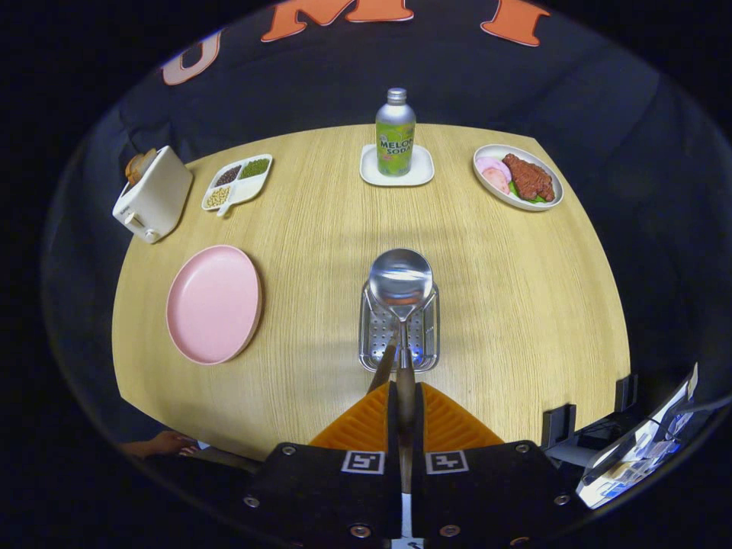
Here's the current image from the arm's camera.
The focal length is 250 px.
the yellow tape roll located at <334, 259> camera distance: not in this picture
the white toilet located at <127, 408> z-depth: no white toilet visible
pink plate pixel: <214, 303>
